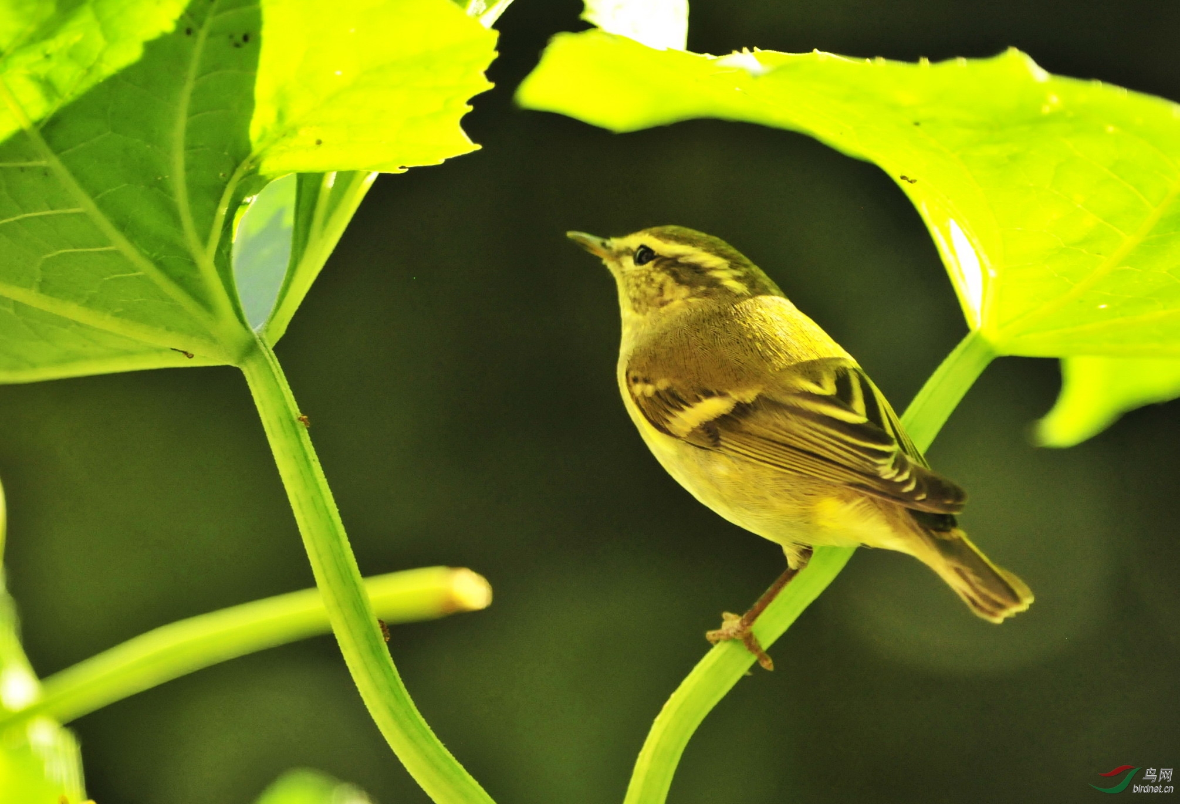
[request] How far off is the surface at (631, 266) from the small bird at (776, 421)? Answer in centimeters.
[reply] 5.7 cm or so.
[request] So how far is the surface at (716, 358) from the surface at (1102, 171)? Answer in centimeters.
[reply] Estimated: 9.8 cm.
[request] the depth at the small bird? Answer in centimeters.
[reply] 23.6 cm or so.
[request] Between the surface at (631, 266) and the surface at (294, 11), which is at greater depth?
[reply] Probably the surface at (631, 266).
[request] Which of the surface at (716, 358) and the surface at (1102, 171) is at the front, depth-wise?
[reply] That would be the surface at (1102, 171).
